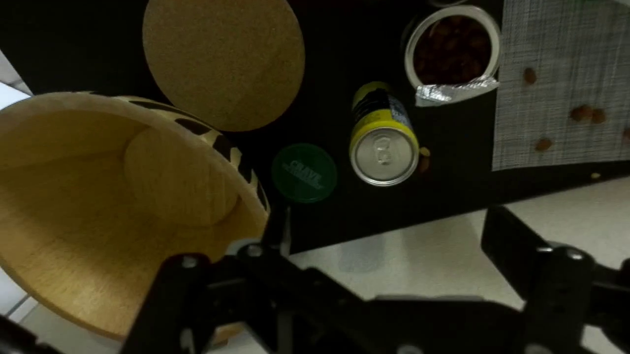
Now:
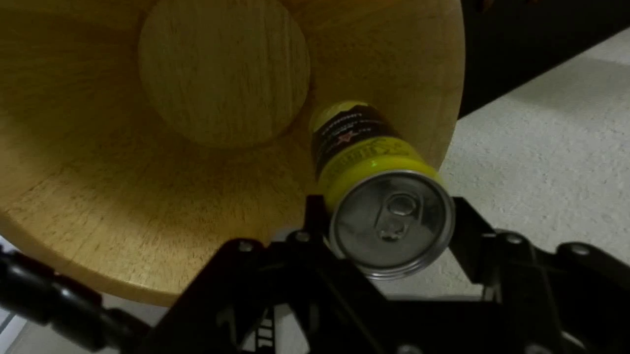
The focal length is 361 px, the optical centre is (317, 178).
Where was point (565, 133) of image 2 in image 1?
[398, 288]
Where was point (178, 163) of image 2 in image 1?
[140, 232]
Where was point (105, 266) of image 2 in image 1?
[65, 303]
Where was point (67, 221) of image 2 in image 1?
[49, 273]
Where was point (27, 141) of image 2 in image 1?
[34, 226]
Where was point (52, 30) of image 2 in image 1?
[59, 164]
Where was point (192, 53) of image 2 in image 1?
[159, 164]
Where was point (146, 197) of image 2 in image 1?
[107, 257]
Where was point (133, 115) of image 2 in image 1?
[114, 198]
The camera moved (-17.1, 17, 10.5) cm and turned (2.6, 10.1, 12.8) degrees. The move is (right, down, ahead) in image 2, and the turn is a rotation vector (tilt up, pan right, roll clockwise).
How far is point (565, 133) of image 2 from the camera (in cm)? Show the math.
In image 1: (398, 288)
Lens distortion: small
With the camera's turn undone = (398, 288) rotated by (-2.6, -10.1, -12.8) degrees = (358, 289)
Shift in x = 358 - 565 = -207 px
Pixels from centre = 358 - 317 = 41 px
Depth = (focal length · move right - pixels from centre · move ahead) / shift = (361 · (-17.1) - 41 · 10.5) / (-207) = (-6173.1 - 430.5) / (-207) = -6603.6 / (-207) = 31.9 cm
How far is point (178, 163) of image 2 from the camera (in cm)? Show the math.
In image 1: (140, 232)
Lens distortion: small
With the camera's turn undone = (140, 232) rotated by (-2.6, -10.1, -12.8) degrees = (72, 306)
Shift in y = 306 - 163 = 143 px
Pixels from centre = 306 - 178 = 128 px
Depth = (focal length · move down - pixels from centre · move ahead) / shift = (361 · 17 - 128 · 10.5) / 143 = (6137 - 1344) / 143 = 4793 / 143 = 33.5 cm
